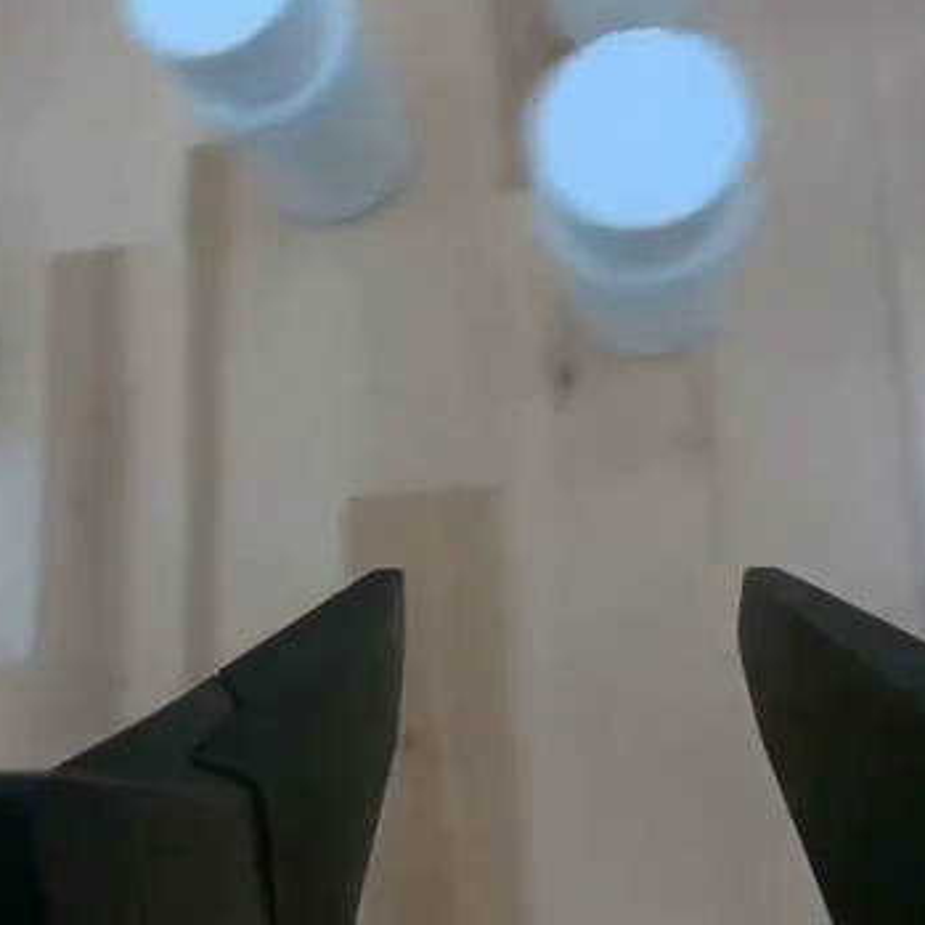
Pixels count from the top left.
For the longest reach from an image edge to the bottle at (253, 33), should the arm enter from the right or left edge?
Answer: Right
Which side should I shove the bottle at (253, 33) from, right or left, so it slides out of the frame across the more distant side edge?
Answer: Left
